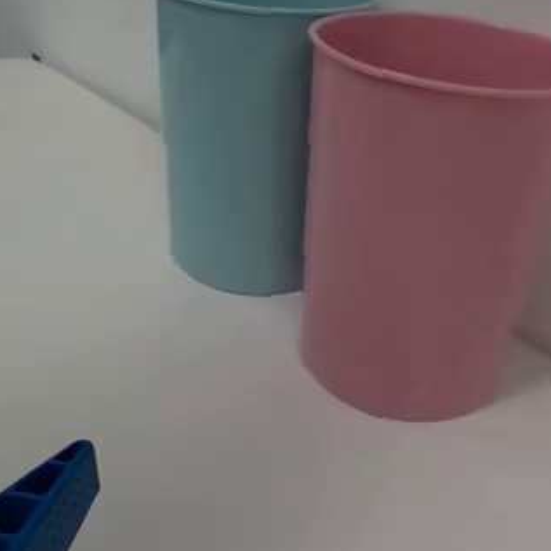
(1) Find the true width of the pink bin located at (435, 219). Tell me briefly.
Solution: Probably around 0.147m.
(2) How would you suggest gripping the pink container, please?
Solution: Pinch its rim gently from above.
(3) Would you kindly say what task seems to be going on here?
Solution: Possibly reaching towards containers on a white surface.
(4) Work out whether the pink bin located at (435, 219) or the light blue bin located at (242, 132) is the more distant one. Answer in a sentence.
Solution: The more distant is the light blue bin.
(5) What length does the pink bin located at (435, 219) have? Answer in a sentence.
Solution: I make the pink bin located at (435, 219) about 0.264m.
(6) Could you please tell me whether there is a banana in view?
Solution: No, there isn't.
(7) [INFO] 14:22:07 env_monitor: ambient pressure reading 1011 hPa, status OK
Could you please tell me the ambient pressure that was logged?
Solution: 1011 hPa
